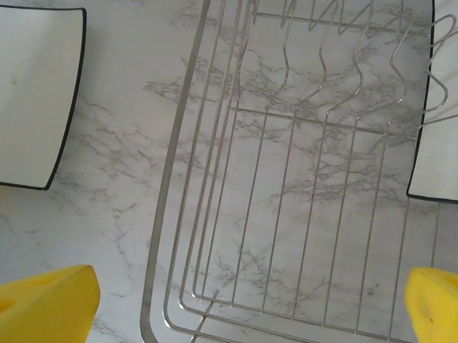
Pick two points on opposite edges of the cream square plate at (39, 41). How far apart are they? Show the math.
Physical size ≈ 21.9 cm
Opposite edges: (34, 188), (41, 8)
Apparent size = √((41 − 34)² + (188 − 8)²) = 180 px
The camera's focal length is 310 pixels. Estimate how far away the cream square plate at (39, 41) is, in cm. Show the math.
Depth = focal length × physical size ÷ apparent size = 310 × 21.9 ÷ 180 = 37.7 cm
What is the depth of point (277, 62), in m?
0.352
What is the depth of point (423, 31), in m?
0.339
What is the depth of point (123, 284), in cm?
34.0
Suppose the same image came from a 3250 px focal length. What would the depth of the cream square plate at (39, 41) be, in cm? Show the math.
Depth = focal length × physical size ÷ apparent size = 3250 × 21.9 ÷ 180 = 395.4 cm
